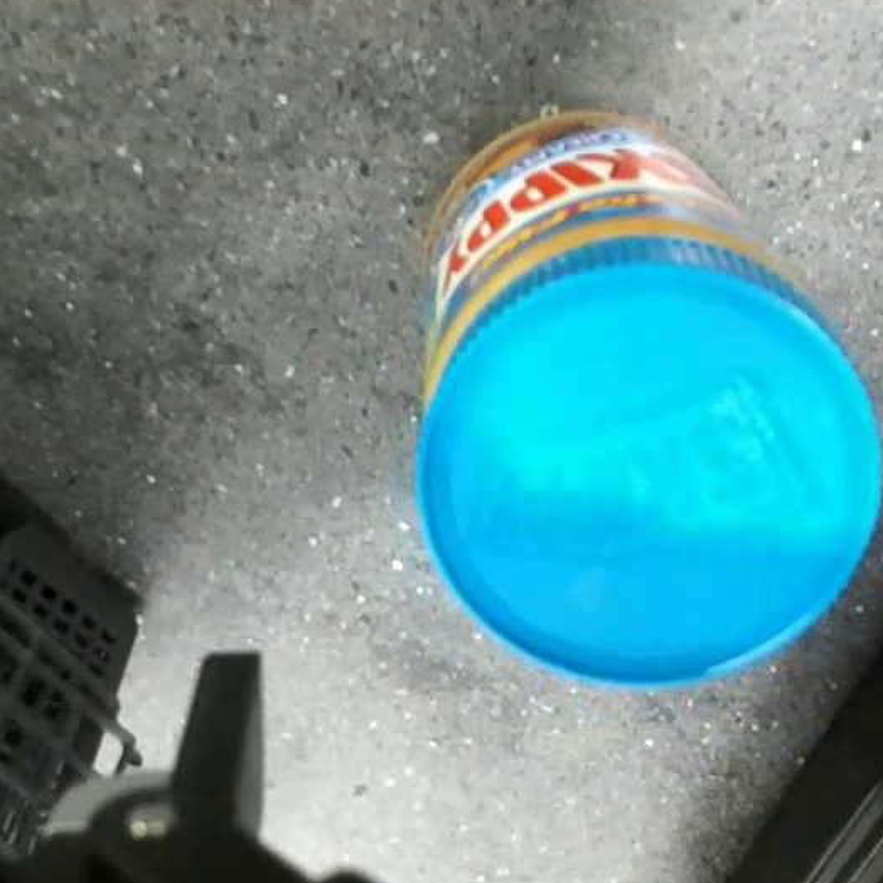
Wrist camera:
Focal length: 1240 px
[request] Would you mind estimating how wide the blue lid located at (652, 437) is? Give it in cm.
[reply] 7 cm
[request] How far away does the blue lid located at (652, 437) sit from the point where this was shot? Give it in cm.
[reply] 18 cm
